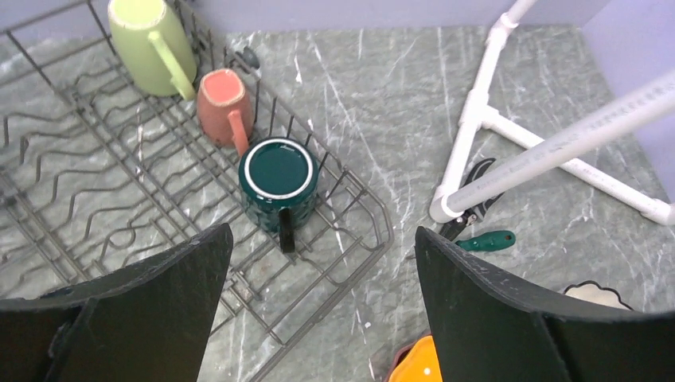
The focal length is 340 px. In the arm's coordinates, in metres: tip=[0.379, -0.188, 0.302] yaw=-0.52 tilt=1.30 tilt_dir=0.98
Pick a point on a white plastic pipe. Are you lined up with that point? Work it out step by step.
White plastic pipe: pixel (648, 103)
Spot straight below the gripper: (276, 300)
Offset right in the image ≈ 0.203 m
Offset up in the image ≈ 0.094 m
Image right, in the arm's axes = (cos(yaw), sin(yaw)) = (cos(-0.52), sin(-0.52)) = (0.868, -0.497)
Image up, in the arm's axes = (-sin(yaw), cos(yaw)) = (0.497, 0.868)
Move = offset right × image right + offset up × image up = 0.203 × (0.868, -0.497) + 0.094 × (0.497, 0.868) = (0.223, -0.019) m
New position = tip + move = (0.379, -0.188) + (0.223, -0.019) = (0.602, -0.207) m
Length of the move = √(0.223² + (-0.019)²) = 0.224 m
Lined up (within 0.02 m)? 0.224 ≥ 0.02, so no
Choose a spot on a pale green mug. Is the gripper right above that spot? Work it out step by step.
Pale green mug: pixel (150, 43)
Spot straight below the gripper: (276, 300)
Offset right in the image ≈ -0.163 m
Offset up in the image ≈ 0.250 m
Image right, in the arm's axes = (cos(yaw), sin(yaw)) = (cos(-0.52), sin(-0.52)) = (0.868, -0.497)
Image up, in the arm's axes = (-sin(yaw), cos(yaw)) = (0.497, 0.868)
Move = offset right × image right + offset up × image up = -0.163 × (0.868, -0.497) + 0.250 × (0.497, 0.868) = (-0.017, 0.298) m
New position = tip + move = (0.379, -0.188) + (-0.017, 0.298) = (0.362, 0.110) m
Length of the move = √((-0.017)² + 0.298²) = 0.298 m
Lined up (within 0.02 m)? 0.298 ≥ 0.02, so no
